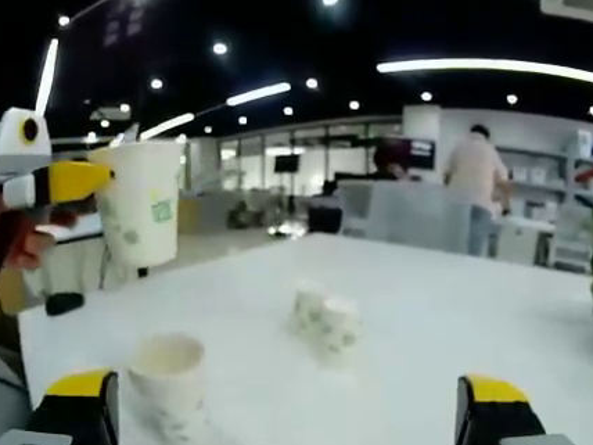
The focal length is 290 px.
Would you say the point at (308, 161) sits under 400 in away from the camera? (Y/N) Y
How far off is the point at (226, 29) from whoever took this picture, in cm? 288.9 cm
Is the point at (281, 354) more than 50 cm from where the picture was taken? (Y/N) N
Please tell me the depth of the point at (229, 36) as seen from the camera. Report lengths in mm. 3054 mm
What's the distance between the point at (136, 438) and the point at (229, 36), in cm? 387.3 cm
